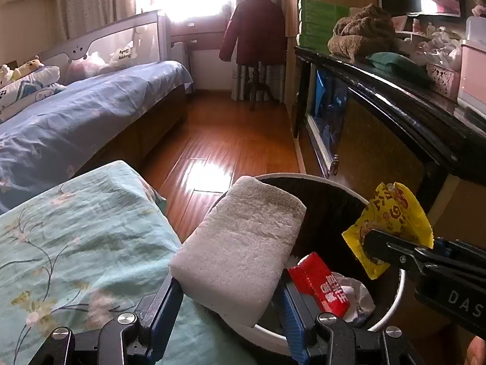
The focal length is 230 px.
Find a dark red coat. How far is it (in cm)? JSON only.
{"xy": [257, 22], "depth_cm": 139.9}
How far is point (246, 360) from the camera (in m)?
0.152
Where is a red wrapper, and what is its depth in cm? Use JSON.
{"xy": [313, 278], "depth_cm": 17.5}
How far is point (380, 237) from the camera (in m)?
0.131
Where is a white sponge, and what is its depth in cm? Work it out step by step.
Location: (229, 264)
Opposite edges: (201, 222), (282, 270)
Apparent size = sqrt((282 - 201)^2 + (270 - 222)^2) = 94 px
Actual size: about 4.6 cm
Depth = focal length * actual size / apparent size = 230 * 4.6 / 94 = 11.3 cm
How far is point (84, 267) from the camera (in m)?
0.212
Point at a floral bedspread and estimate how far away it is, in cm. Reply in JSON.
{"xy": [74, 258], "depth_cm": 22.0}
